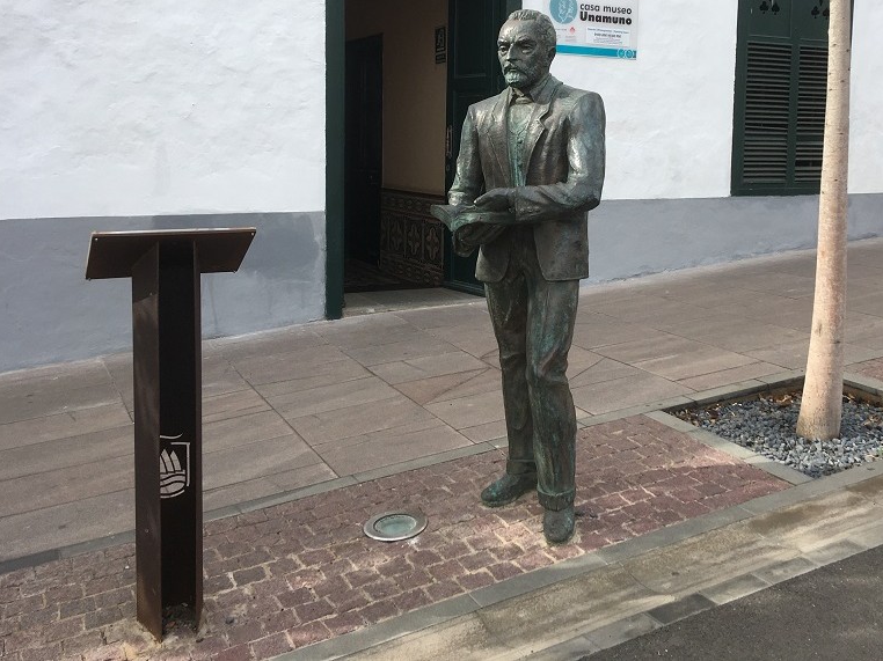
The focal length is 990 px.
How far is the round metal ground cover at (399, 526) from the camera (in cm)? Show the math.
Endpoints: (362, 530), (427, 523)
Actual span ≈ 28.8 cm
Span in pixels = sqrt((427 - 362)^2 + (530 - 523)^2) = 65 px
Depth = focal length * actual span / span in pixels = 990 * 28.8 / 65 = 438.6 cm
